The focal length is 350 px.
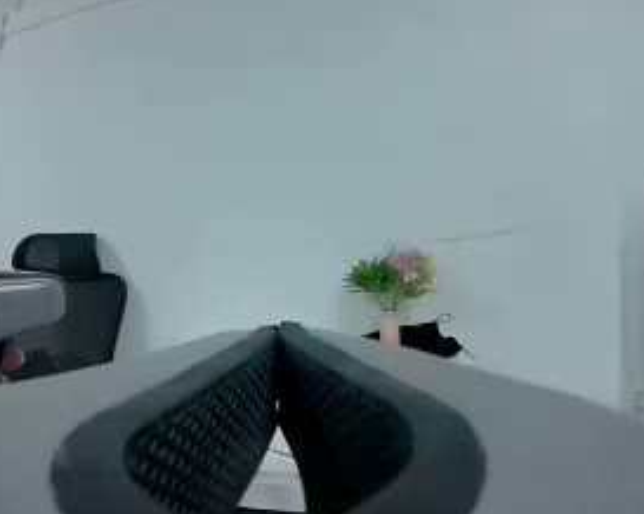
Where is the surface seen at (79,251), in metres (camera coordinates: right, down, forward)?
(-0.844, 0.022, 1.111)

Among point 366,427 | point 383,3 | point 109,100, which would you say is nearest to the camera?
point 366,427

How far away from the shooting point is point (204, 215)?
1.143 meters

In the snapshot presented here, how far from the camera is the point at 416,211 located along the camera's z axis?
3.622ft

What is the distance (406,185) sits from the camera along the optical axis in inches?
43.14

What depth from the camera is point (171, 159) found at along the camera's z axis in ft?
3.694

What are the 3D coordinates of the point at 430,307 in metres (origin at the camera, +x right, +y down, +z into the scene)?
(0.336, 0.165, 1.139)

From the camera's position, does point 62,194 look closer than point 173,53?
No

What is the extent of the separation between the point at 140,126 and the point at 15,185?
67.4 centimetres

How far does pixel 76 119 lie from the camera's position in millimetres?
1130

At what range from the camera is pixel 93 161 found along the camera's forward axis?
45.10 inches

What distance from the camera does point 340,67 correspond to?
3.461 ft

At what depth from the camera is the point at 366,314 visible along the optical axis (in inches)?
45.41

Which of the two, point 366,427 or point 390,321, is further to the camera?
point 390,321

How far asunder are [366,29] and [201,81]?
2.005ft

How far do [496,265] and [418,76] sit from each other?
655mm

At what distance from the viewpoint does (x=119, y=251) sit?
46.40 inches

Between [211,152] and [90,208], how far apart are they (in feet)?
1.724

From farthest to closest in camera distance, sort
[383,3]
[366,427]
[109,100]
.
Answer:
1. [109,100]
2. [383,3]
3. [366,427]

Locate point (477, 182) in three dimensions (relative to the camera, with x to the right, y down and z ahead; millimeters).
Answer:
(497, -215, 1083)

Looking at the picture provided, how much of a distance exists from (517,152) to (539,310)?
51.4 cm

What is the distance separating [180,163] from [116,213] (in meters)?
0.309

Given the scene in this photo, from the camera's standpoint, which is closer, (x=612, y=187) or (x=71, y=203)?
(x=612, y=187)
